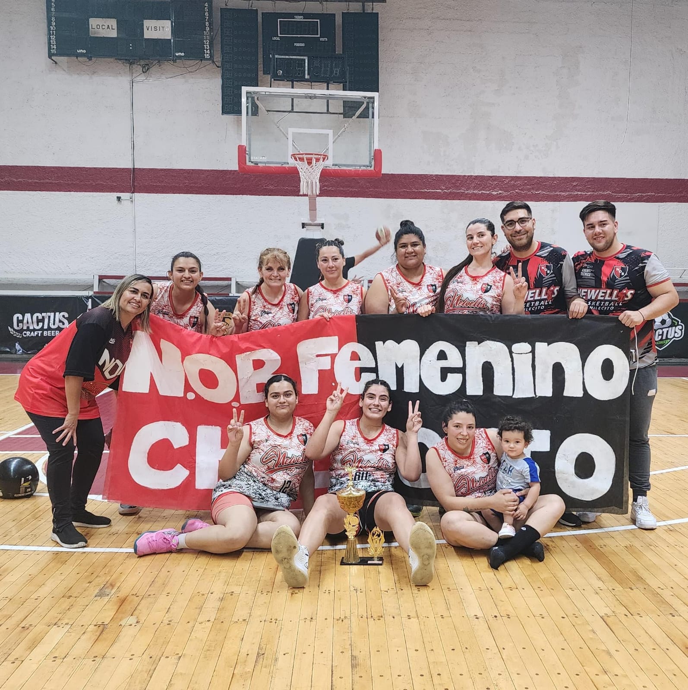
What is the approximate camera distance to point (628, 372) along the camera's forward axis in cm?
422

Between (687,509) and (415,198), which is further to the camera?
(415,198)

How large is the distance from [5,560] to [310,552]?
1.87 meters

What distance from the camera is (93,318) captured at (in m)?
3.84

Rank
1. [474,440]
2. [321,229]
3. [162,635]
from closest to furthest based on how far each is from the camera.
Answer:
[162,635]
[474,440]
[321,229]

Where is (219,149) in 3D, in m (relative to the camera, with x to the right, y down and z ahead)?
(-2.59, -4.05, 12.95)

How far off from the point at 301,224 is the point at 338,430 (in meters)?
9.10

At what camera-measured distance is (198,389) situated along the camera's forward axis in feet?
14.4

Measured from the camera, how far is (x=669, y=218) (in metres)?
13.5

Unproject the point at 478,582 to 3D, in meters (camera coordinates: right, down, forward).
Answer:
(0.74, 1.31, 3.43)

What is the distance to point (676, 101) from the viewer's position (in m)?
13.2

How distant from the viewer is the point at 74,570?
3.61 metres

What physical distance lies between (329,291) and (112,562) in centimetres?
228

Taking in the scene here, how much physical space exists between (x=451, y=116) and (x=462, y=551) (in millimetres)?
11169

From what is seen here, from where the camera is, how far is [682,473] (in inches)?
219

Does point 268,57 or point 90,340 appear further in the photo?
point 268,57

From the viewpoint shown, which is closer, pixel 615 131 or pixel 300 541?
pixel 300 541

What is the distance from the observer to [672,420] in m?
7.79

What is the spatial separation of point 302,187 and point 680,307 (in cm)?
766

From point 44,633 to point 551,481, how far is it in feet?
10.3

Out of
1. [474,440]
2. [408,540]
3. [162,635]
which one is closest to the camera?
[162,635]

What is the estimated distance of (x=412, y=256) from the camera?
4.32m

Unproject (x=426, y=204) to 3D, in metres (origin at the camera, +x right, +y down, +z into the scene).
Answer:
(1.74, -2.98, 13.17)
